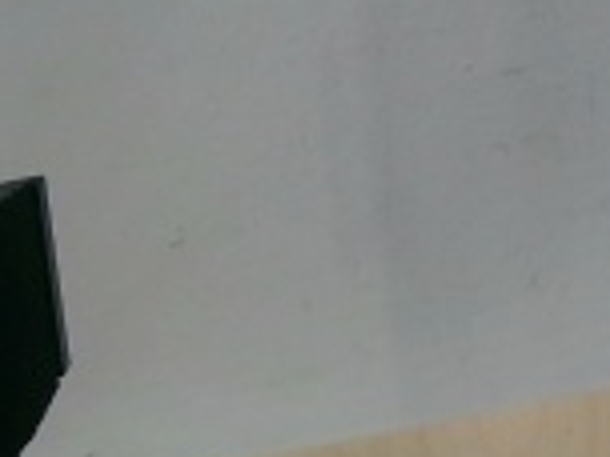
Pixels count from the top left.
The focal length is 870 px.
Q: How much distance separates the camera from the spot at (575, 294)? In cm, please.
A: 33.4 cm
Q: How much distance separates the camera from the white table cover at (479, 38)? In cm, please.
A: 28.4 cm
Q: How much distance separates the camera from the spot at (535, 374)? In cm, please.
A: 35.1 cm
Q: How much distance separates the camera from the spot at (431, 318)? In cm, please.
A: 33.5 cm
